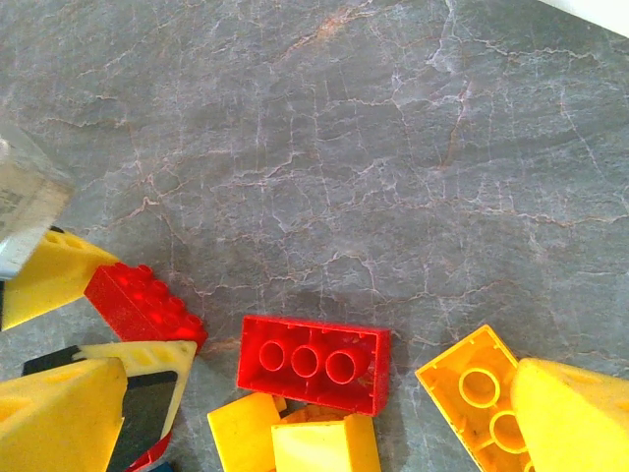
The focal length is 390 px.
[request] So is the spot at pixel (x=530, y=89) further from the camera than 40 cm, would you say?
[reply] No.
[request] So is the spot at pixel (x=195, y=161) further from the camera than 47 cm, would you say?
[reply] No.
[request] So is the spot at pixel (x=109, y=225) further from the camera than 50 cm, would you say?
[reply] No.
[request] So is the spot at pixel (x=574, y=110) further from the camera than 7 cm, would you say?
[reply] Yes.
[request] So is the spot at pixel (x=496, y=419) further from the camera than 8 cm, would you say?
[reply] Yes.
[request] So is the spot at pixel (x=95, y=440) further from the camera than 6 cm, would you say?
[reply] Yes.
